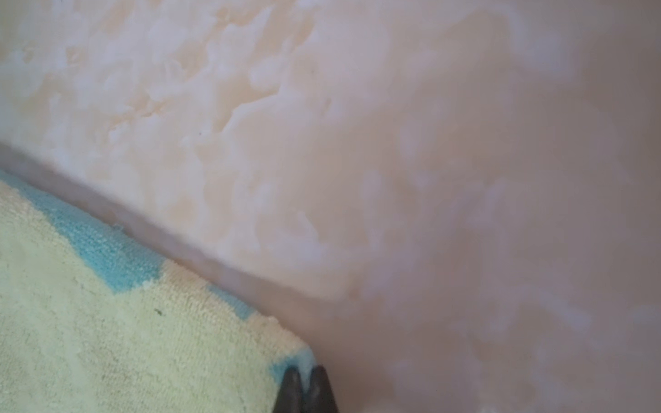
The surface at 244,15 has a depth from the camera of 109 mm.
The distance from the camera to the surface at 99,230 comes out to 121 mm.
As for the surface at 417,115 and the surface at 71,281, the farther away is the surface at 71,281.
Relative to the camera, the surface at 406,373 sits at a depth of 100 mm.
From the viewpoint of this photo, the surface at 113,2 is 121 mm away.
The distance from the camera to the surface at 53,182 is 129 mm.
